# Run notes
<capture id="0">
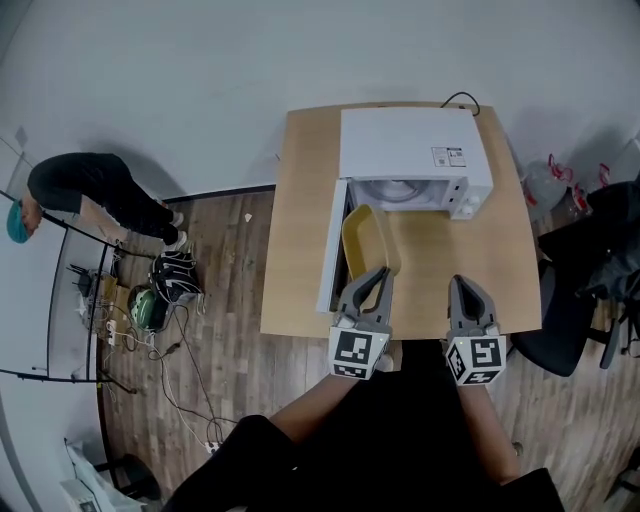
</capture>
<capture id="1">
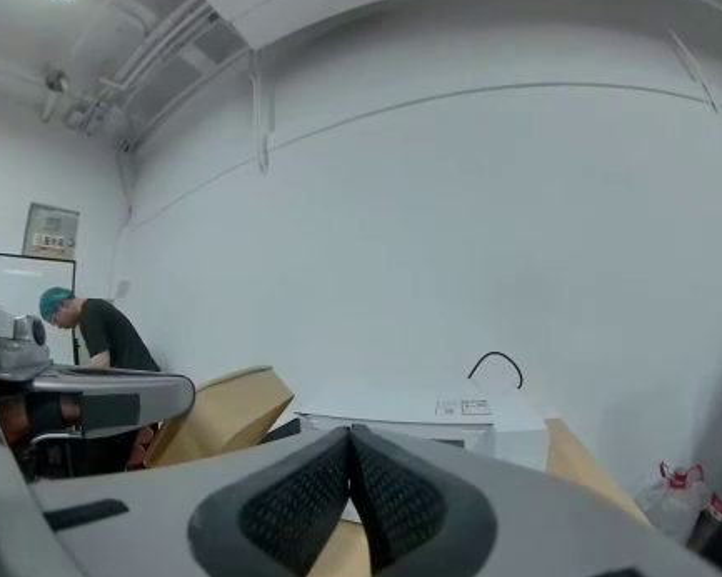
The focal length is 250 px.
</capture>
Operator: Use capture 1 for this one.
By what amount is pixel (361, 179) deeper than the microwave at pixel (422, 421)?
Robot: around 25.8 in
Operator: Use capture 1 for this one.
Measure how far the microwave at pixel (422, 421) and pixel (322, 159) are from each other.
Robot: around 43.9 in
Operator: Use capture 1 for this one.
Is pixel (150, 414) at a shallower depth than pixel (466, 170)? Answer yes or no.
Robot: yes
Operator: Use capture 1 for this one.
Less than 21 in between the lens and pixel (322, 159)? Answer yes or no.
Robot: no
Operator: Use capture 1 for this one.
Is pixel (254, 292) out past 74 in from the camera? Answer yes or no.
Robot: no
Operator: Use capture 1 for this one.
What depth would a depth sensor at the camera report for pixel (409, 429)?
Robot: around 14.3 in
